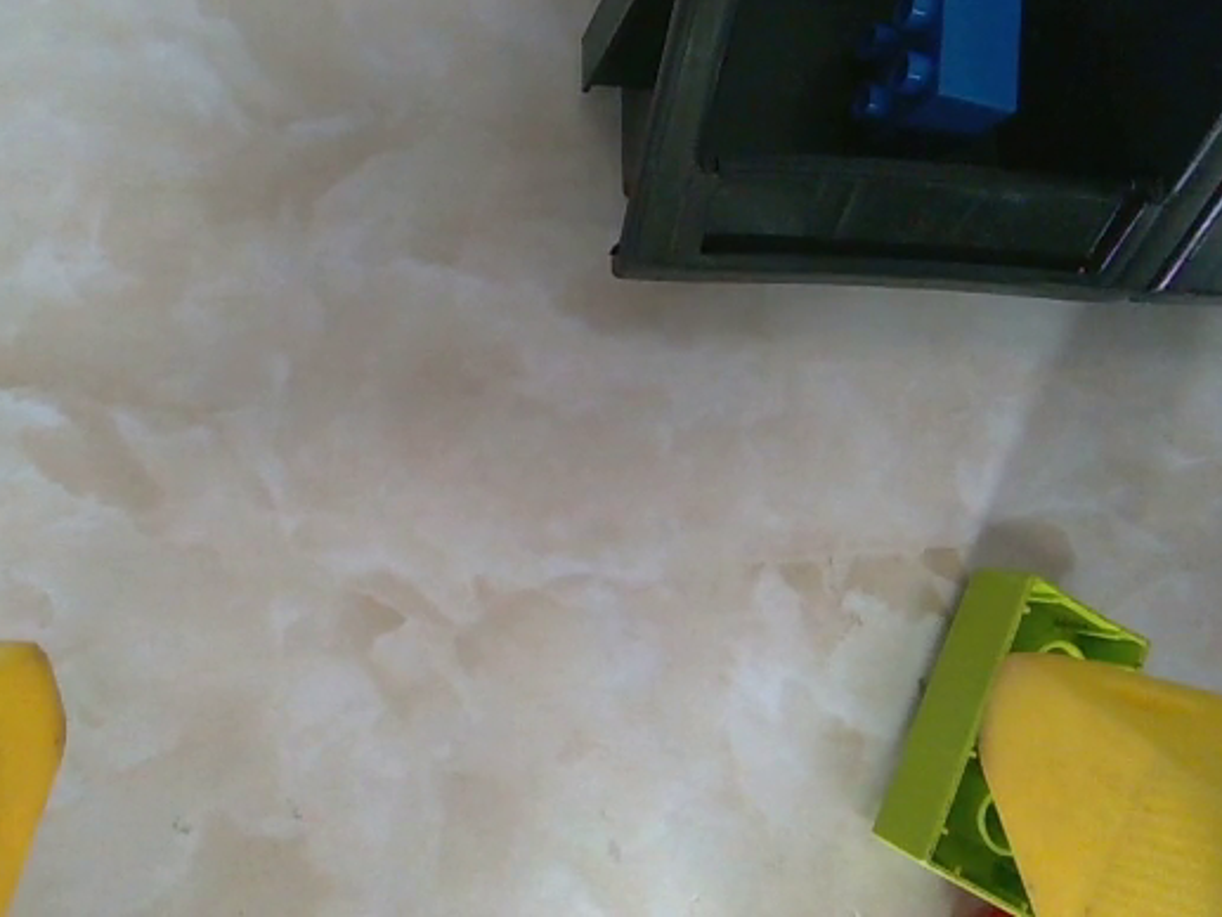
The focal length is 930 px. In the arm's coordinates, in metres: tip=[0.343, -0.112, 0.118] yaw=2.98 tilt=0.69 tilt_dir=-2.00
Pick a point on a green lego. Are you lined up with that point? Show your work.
Green lego: pixel (937, 816)
Where the gripper would land, going straight down: (410, 622)
Error right in the picture ≈ 0.104 m
Error up in the picture ≈ -0.037 m
Picture right, in the arm's axes = (cos(yaw), sin(yaw)) = (cos(2.98), sin(2.98)) = (-0.987, 0.161)
Picture up, in the arm's axes = (-sin(yaw), cos(yaw)) = (-0.161, -0.987)
Move = error right × picture right + error up × picture up = 0.104 × (-0.987, 0.161) + (-0.037) × (-0.161, -0.987) = (-0.097, 0.053) m
Goal = tip + move = (0.343, -0.112) + (-0.097, 0.053) = (0.246, -0.059) m
Distance to move = √((-0.097)² + 0.053²) = 0.111 m
Lined up (within 0.02 m)? 0.111 ≥ 0.02, so no
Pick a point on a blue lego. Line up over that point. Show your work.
Blue lego: pixel (941, 64)
Where the gripper would land, going straight down: (410, 622)
Error right in the picture ≈ 0.107 m
Error up in the picture ≈ 0.120 m
Picture right, in the arm's axes = (cos(yaw), sin(yaw)) = (cos(2.98), sin(2.98)) = (-0.987, 0.161)
Picture up, in the arm's axes = (-sin(yaw), cos(yaw)) = (-0.161, -0.987)
Move = error right × picture right + error up × picture up = 0.107 × (-0.987, 0.161) + 0.120 × (-0.161, -0.987) = (-0.125, -0.101) m
Goal = tip + move = (0.343, -0.112) + (-0.125, -0.101) = (0.218, -0.213) m
Distance to move = √((-0.125)² + (-0.101)²) = 0.161 m
Lined up to begin with (within 0.02 m)? 0.161 ≥ 0.02, so no
